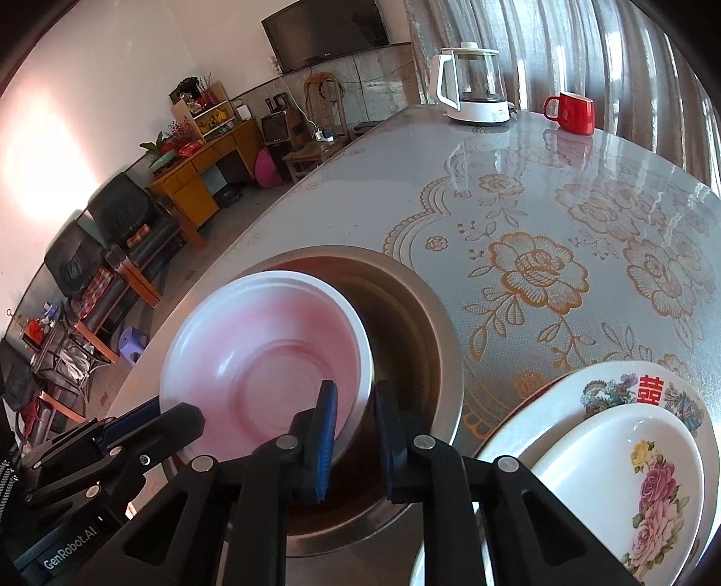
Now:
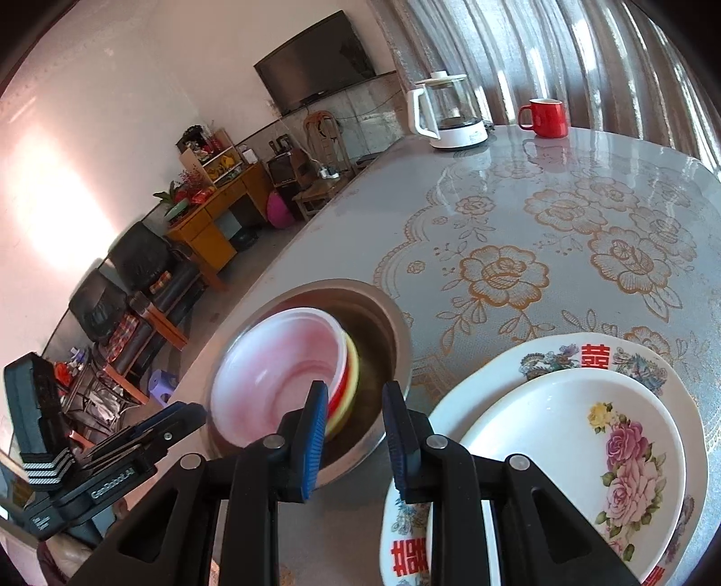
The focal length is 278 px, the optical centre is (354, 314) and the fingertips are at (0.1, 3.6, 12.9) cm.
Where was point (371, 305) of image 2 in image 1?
[392, 288]
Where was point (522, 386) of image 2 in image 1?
[587, 421]
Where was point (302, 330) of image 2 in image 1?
[287, 300]
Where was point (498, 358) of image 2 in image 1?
[562, 383]
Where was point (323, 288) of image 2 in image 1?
[329, 255]
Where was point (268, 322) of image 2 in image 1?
[247, 284]
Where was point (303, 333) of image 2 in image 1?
[288, 304]
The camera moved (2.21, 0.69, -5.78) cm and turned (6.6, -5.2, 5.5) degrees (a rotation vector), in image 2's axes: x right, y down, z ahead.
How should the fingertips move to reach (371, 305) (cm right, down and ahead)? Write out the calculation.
In image 1: (392, 288)
Lens distortion: small
Corrected for the turn = (392, 288) rotated by (-6.6, 5.2, -5.5) degrees = (417, 315)
Disparity in x = 417 − 371 = 46 px
Pixels from centre = 417 − 354 = 63 px
Depth = (focal length × move right − pixels from centre × move ahead) ÷ disparity = (278 × 2.21 − 63 × (-5.78)) ÷ 46 = (614.38 − (-364.14)) ÷ 46 = 978.52 ÷ 46 = 21.3 cm
Right of the camera = (x − centre x) × depth ÷ focal length = (371 − 354) × 21.3 ÷ 278 = 1.3 cm
Down from the camera = (y − centre y) × depth ÷ focal length = (305 − 314) × 21.3 ÷ 278 = -0.7 cm
Offset = (right, down, depth) − fingertips = (1.3, -0.7, 21.3) − (0.1, 3.6, 12.9) = (1.2, -4.3, 8.4) cm
Between the fingers? no
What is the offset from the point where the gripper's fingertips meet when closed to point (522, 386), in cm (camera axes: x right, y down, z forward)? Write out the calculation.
In image 1: (587, 421)
Lens distortion: too large to triangulate
Depth by eye ≈ 12.5 cm
Right of the camera ≈ 9.0 cm
Down from the camera ≈ 3.8 cm
Offset = (right, down, depth) − fingertips = (9.0, 3.8, 12.5) − (0.1, 3.6, 12.9) = (8.9, 0.2, -0.4) cm
Between the fingers? no
